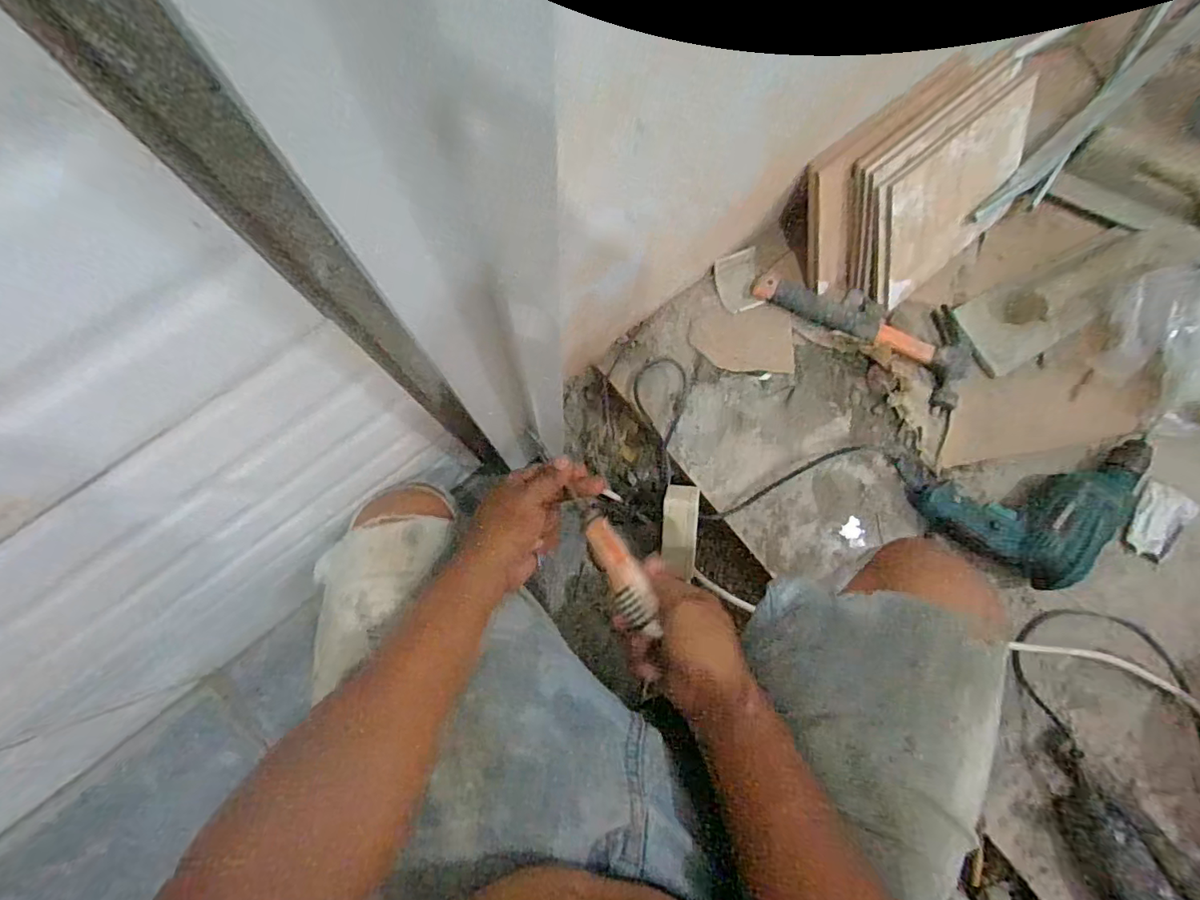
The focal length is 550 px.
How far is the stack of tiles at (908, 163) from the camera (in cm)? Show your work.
Edge pixels: (804, 268), (1039, 74)
Actual size ≈ 38.3 cm
Size in pixels = √((1039 - 804)² + (268 - 74)²) = 305 px
Distance = focal length · actual size / size in pixels = 550 · 38.3 / 305 = 69.1 cm
